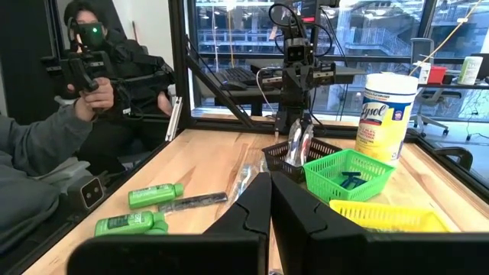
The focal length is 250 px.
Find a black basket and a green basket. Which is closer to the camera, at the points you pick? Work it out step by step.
Black basket: pixel (322, 149), depth: about 61.6 cm
Green basket: pixel (325, 169), depth: about 53.6 cm
Compare the depths: 53.6 < 61.6
Answer: green basket
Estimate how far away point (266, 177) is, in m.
0.10
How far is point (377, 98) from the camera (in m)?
0.57
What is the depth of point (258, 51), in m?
3.47
